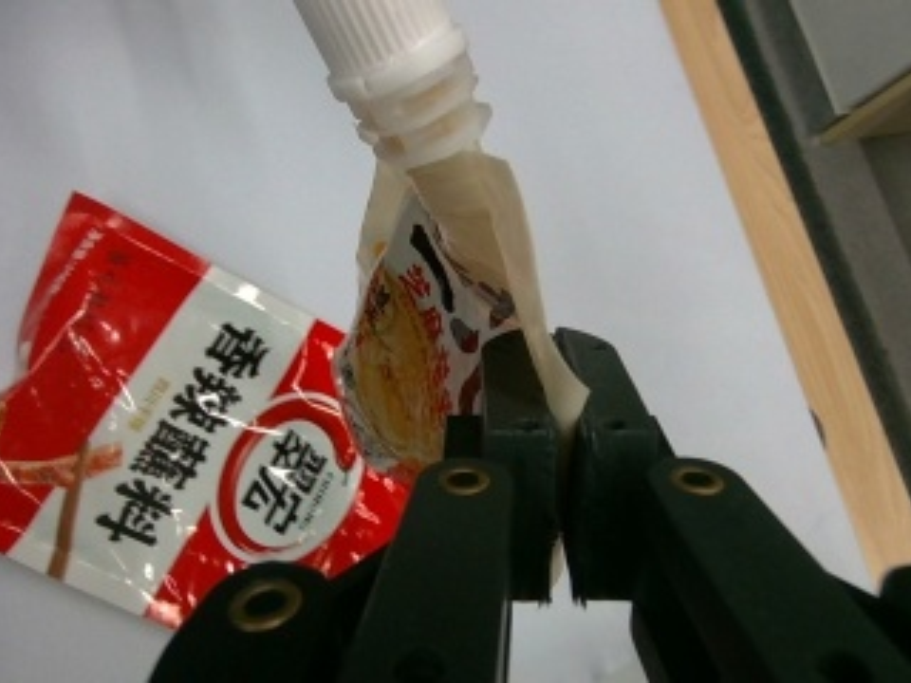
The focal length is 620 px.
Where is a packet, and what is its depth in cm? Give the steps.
Location: (155, 468)
Endpoints: (89, 592), (253, 286)
Apparent span = sqrt((253 - 89)**2 + (592 - 286)**2) = 347 px
Real span ~ 15.4 cm
Distance = focal length * real span / apparent span = 620 * 15.4 / 347 = 27.5 cm
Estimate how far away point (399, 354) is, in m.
0.140
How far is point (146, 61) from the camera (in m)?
0.333
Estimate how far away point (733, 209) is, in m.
0.455
